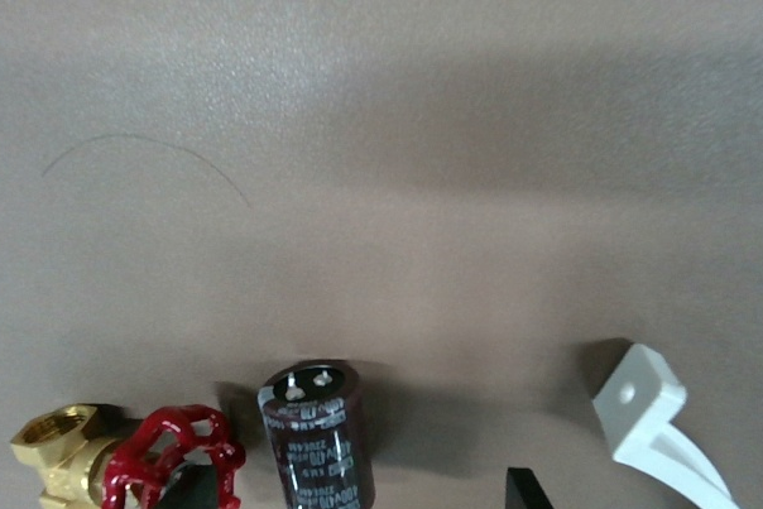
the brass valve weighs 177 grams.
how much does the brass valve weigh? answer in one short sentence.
the brass valve weighs 177 grams.

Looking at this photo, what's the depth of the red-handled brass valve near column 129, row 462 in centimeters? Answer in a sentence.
It's about 13.4 cm away.

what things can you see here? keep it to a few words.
brass valve with red handle, dark capacitor, white plastic piece, black tip at bottom edge, thin hair

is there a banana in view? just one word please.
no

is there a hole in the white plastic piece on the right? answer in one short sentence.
yes, the white piece has a hole in its flat end.

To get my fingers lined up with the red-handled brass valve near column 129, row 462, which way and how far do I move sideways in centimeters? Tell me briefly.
Estimate: 6.2 cm to the left.

